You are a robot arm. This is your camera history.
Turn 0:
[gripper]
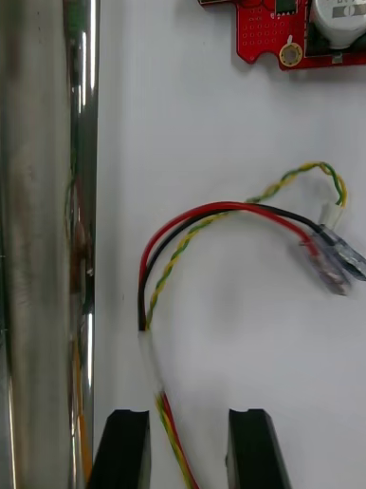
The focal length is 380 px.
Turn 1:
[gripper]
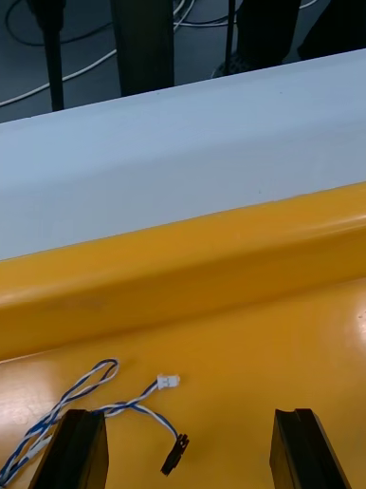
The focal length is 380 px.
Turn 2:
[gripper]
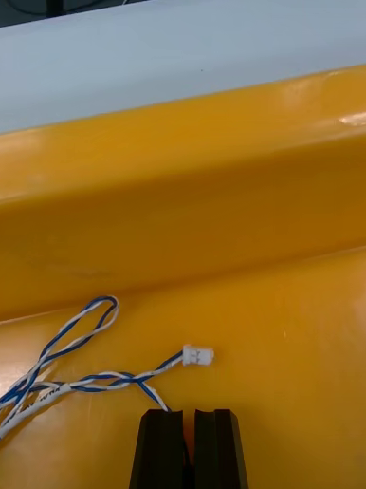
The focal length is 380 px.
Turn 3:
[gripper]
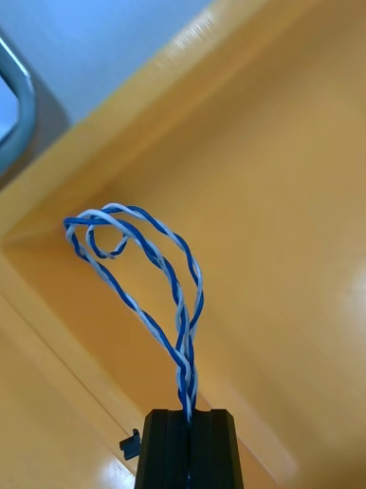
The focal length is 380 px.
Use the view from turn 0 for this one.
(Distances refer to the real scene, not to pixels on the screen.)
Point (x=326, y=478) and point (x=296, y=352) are 5 cm apart.
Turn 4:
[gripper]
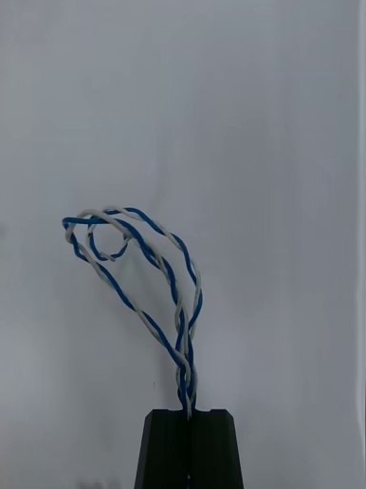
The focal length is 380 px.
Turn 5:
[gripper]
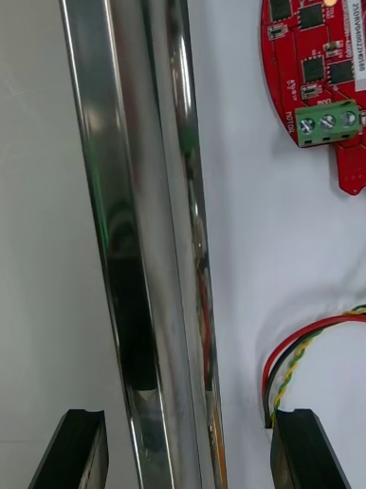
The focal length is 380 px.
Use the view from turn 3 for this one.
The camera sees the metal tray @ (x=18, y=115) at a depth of 24 cm.
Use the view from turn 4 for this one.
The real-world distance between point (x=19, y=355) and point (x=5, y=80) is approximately 9 cm.
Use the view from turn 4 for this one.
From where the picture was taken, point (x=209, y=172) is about 12 cm away.
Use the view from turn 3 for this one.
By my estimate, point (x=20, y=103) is 24 cm from the camera.
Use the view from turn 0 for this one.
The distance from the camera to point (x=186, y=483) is 14 cm.
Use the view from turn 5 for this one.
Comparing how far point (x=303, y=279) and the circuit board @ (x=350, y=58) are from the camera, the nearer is the circuit board @ (x=350, y=58).
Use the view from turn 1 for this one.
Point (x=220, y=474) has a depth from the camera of 15 cm.
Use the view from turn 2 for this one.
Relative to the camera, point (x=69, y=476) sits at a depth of 11 cm.
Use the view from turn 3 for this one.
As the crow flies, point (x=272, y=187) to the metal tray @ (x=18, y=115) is 17 cm.
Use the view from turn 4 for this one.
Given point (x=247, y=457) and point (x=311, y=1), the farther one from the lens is point (x=247, y=457).
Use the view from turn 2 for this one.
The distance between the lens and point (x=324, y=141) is 7 cm.
